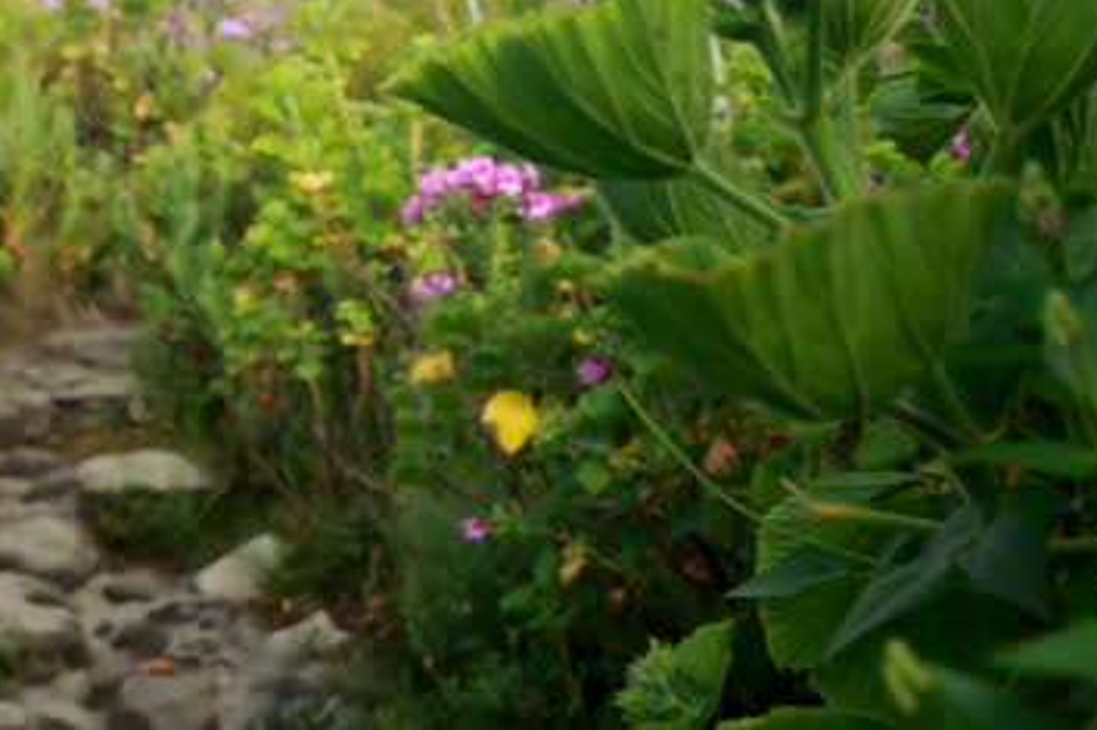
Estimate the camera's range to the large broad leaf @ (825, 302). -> The camera is 48.1 cm from the large broad leaf @ (825, 302).
